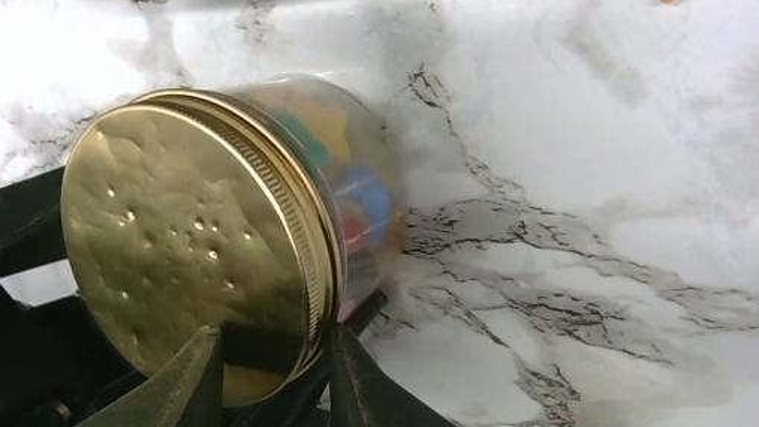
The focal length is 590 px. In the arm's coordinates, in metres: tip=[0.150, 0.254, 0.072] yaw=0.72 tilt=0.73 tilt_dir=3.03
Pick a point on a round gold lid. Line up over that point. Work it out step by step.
Round gold lid: at (189, 225)
Where the gripper would land: (278, 343)
Error right in the picture ≈ -0.020 m
Error up in the picture ≈ 0.031 m
Picture right, in the arm's axes = (cos(yaw), sin(yaw)) = (cos(0.72), sin(0.72)) = (0.752, 0.659)
Picture up, in the arm's axes = (-sin(yaw), cos(yaw)) = (-0.659, 0.752)
Move = error right × picture right + error up × picture up = -0.020 × (0.752, 0.659) + 0.031 × (-0.659, 0.752) = (-0.035, 0.010) m
Target = tip + move = (0.150, 0.254) + (-0.035, 0.010) = (0.115, 0.264) m
Distance to move = √((-0.035)² + 0.010²) = 0.036 m
Lined up to begin with (within 0.02 m)? 0.036 ≥ 0.02, so no
